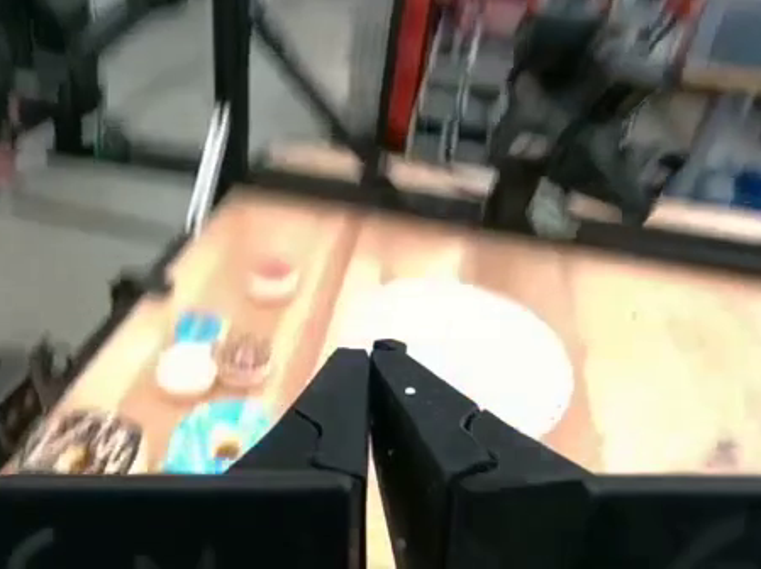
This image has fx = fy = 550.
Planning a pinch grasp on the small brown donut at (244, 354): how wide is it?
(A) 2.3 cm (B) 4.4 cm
B
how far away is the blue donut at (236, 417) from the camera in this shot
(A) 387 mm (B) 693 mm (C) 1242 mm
A
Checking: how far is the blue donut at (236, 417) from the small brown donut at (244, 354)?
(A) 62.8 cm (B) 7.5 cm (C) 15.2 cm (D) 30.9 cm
B
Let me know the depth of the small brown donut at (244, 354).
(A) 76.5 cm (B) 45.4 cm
B
